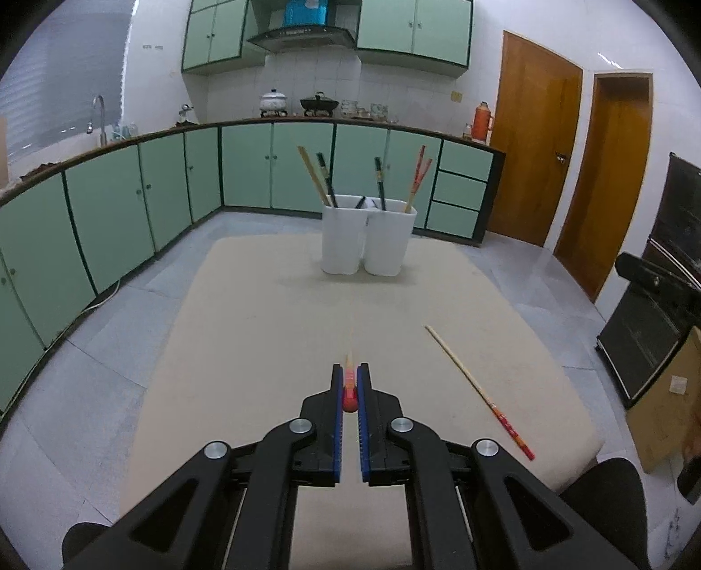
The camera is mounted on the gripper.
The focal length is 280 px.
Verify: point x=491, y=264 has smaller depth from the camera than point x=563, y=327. no
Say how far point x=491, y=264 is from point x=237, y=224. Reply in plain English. About 1.89 m, straight-line.
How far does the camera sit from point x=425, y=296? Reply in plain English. Its depth is about 0.45 m.
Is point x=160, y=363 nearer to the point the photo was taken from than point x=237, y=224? yes
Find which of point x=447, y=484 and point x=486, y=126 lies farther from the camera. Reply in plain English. Point x=486, y=126 is farther.
